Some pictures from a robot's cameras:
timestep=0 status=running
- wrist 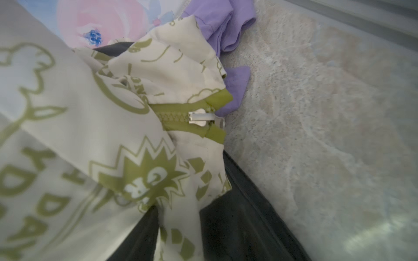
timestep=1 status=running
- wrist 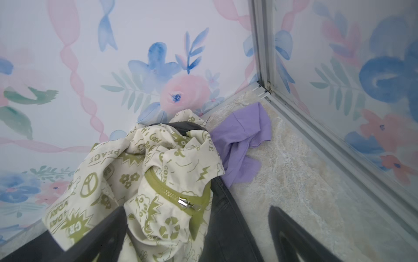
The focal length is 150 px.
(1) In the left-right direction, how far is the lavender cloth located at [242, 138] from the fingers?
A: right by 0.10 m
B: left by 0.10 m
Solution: A: right by 0.10 m
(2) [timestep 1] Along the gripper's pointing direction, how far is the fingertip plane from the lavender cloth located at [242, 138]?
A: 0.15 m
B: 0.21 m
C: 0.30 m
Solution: B: 0.21 m
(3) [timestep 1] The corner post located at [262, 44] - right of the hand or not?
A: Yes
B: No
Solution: A: Yes
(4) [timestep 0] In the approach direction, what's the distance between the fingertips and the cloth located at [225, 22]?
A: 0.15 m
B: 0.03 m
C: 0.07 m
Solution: A: 0.15 m
